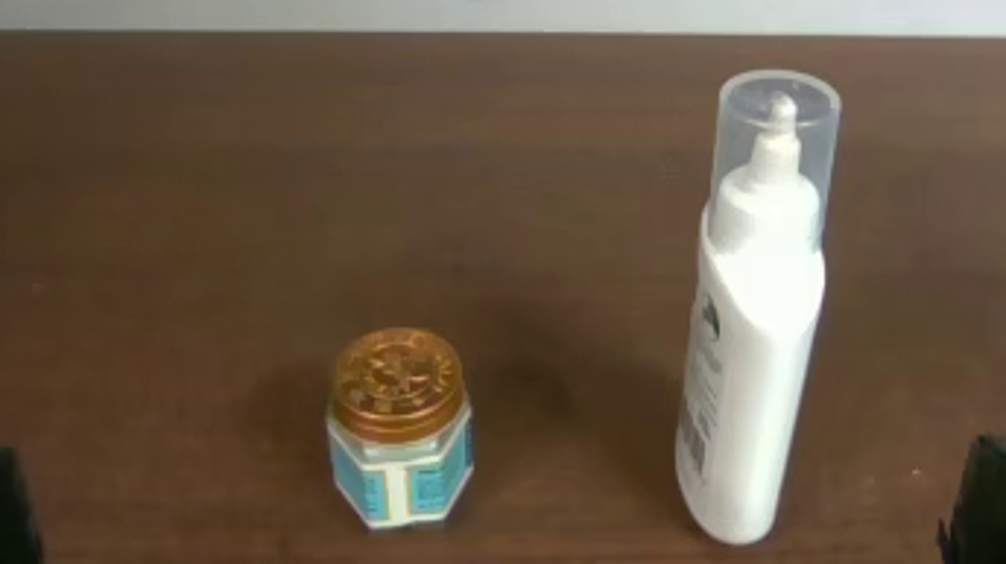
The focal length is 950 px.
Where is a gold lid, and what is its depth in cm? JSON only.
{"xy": [399, 393], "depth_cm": 27.3}
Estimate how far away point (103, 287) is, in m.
0.401
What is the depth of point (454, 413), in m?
0.276
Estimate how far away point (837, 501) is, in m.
0.300
